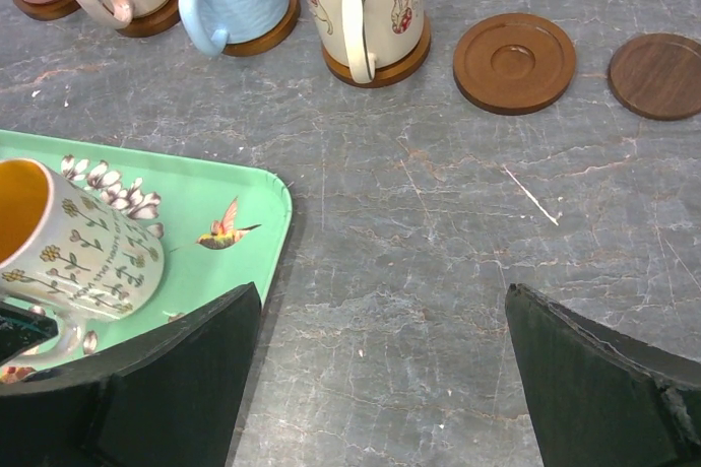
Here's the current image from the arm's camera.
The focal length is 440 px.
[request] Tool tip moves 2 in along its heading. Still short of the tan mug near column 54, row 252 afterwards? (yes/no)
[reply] yes
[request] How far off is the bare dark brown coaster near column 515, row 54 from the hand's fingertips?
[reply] 13.5 in
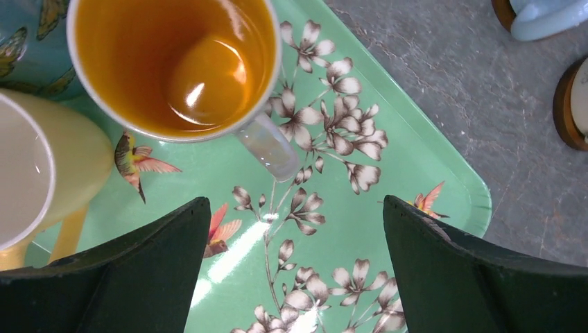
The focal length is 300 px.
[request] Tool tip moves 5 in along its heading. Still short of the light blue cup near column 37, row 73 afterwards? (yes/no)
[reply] no
